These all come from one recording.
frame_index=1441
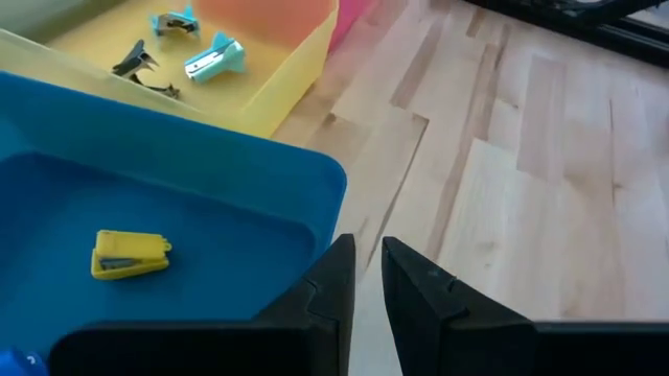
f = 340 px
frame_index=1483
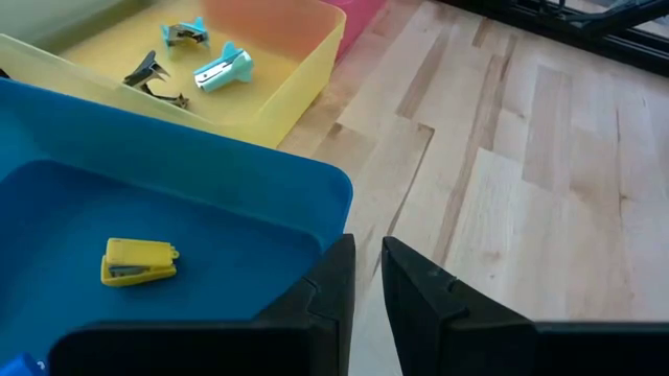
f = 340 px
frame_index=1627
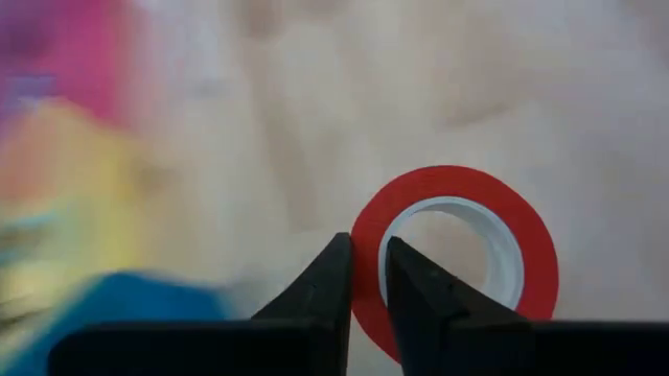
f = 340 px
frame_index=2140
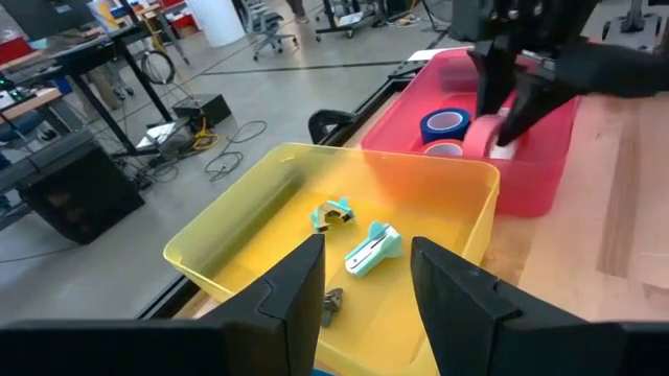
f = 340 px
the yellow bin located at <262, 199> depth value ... 402 millimeters
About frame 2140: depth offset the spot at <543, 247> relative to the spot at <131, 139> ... -3350 millimeters
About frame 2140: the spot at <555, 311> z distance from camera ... 61 millimeters
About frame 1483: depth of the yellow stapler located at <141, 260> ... 192 millimeters
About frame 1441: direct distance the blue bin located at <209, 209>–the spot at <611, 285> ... 284 millimeters
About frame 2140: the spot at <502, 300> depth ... 65 millimeters
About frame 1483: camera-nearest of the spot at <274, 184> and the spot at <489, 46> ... the spot at <274, 184>
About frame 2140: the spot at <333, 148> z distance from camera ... 367 millimeters
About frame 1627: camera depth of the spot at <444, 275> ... 77 millimeters
